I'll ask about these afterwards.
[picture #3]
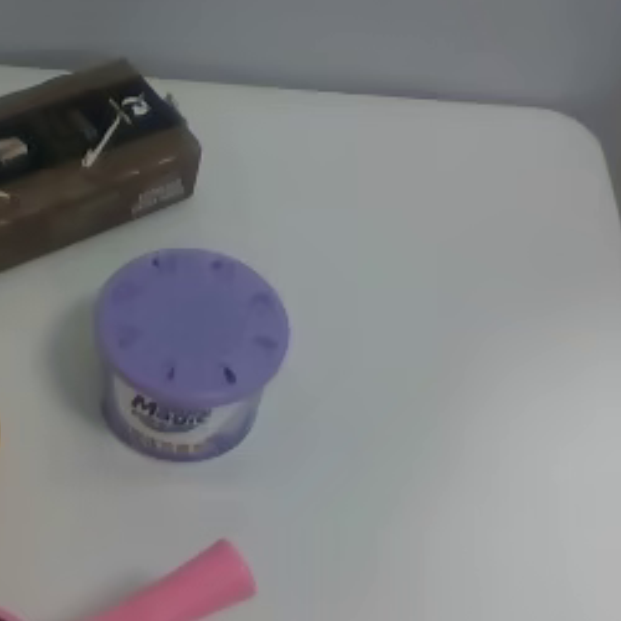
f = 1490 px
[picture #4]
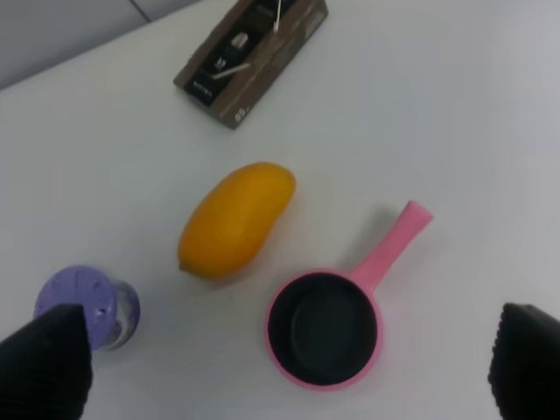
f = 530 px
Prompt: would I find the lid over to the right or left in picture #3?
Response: left

